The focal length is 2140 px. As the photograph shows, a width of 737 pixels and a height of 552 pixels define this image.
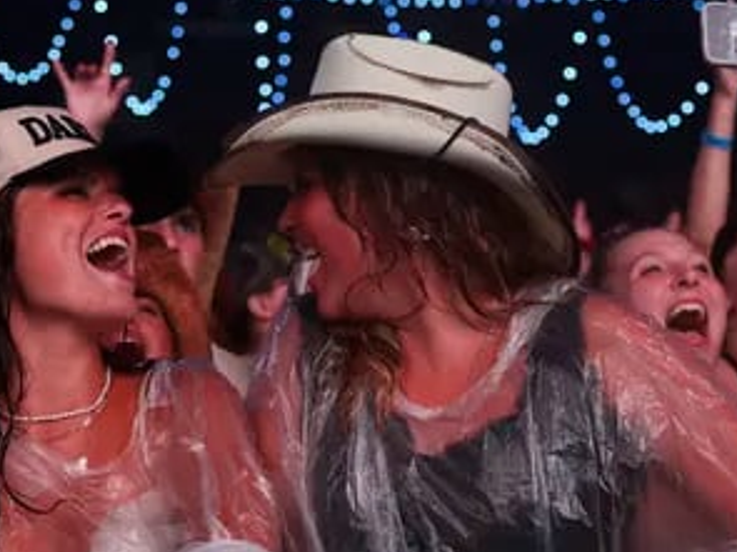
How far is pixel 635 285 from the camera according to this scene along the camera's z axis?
13.3 ft

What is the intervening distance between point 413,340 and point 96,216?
424mm

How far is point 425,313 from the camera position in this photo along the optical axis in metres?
2.47

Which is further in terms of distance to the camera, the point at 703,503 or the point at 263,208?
the point at 263,208

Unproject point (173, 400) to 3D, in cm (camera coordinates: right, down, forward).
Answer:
(-22, 14, 243)

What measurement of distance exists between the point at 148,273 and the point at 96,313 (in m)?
1.17

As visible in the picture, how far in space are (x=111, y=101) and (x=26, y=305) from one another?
2016mm

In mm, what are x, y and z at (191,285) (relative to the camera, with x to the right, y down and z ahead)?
(-315, 18, 3812)

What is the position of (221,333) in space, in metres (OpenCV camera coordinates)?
(-0.30, 0.12, 4.39)

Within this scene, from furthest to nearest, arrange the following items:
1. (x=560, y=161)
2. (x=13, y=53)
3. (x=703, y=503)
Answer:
(x=560, y=161) → (x=13, y=53) → (x=703, y=503)

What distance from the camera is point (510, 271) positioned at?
2517 mm

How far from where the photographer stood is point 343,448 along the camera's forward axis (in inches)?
94.3

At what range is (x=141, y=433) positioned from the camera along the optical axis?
2410 millimetres

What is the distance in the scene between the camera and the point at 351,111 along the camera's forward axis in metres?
2.50

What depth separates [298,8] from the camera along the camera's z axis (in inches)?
626

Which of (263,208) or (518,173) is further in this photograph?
(263,208)

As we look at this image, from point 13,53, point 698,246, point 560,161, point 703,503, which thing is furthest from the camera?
point 560,161

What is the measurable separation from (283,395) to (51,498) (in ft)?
0.95

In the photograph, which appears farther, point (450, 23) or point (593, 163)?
point (593, 163)

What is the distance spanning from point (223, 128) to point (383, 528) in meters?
14.9

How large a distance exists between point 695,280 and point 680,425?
173 cm

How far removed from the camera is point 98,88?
4.43 m

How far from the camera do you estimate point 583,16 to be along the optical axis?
16233 millimetres
